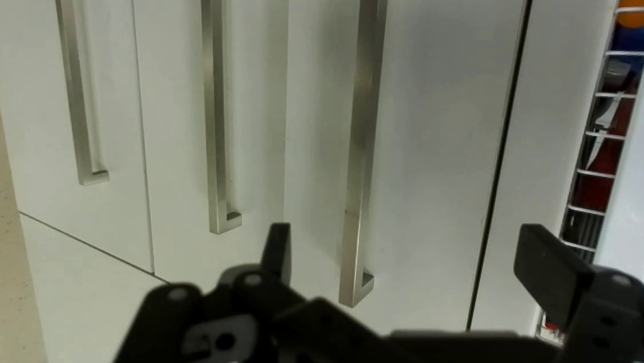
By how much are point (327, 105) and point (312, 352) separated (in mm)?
239

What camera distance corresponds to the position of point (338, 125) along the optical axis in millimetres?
304

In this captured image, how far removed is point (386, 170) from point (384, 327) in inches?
4.95

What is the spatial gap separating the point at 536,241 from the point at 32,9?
0.653 meters

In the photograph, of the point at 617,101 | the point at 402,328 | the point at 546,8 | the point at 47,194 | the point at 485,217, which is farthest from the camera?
the point at 47,194

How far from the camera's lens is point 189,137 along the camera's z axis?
0.437 metres

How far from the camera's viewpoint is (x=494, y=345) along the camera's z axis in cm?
9.2

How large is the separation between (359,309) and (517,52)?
21.5 centimetres

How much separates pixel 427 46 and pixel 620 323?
20.6cm

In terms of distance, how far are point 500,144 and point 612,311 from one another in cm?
17.0

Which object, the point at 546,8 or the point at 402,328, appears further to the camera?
the point at 402,328

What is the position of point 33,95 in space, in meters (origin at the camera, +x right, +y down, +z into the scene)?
(-0.406, -0.121, 0.596)

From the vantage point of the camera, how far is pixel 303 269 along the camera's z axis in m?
0.347

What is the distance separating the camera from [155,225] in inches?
19.81

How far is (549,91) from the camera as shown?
23.2 cm

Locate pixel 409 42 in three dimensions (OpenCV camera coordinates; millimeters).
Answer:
(55, -87, 267)

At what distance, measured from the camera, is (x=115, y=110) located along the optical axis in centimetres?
49.8

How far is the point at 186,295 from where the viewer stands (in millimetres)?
106

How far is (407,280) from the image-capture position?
0.997 feet

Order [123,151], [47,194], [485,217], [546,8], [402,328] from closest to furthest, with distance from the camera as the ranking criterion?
[546,8] < [485,217] < [402,328] < [123,151] < [47,194]

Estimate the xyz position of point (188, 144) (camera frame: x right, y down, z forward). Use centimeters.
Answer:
(-14.0, -3.8, 44.1)

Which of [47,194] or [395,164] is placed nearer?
[395,164]

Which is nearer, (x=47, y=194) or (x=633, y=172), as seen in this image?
(x=633, y=172)
